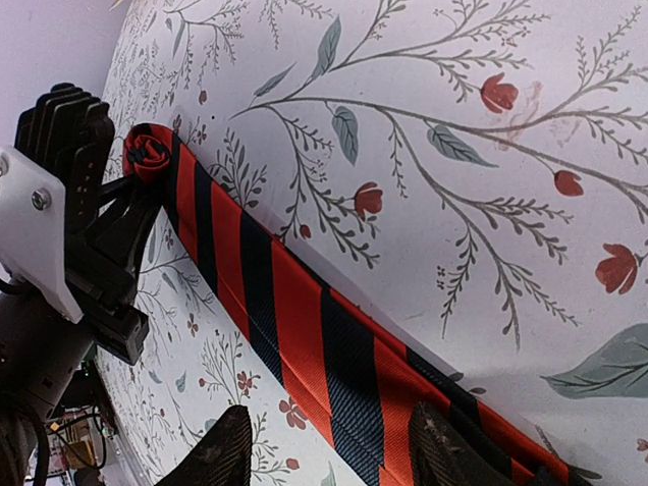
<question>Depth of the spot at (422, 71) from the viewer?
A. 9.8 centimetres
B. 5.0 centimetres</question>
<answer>A</answer>
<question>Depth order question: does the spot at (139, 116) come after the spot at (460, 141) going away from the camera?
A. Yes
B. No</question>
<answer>A</answer>
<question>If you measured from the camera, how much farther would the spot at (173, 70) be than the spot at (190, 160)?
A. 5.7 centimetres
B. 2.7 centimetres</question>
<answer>A</answer>
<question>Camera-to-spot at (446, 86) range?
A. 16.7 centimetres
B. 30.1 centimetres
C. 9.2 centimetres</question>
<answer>C</answer>
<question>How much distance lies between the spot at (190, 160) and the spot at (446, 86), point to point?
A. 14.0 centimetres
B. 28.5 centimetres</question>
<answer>A</answer>
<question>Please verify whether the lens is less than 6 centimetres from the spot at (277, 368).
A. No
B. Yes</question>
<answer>A</answer>
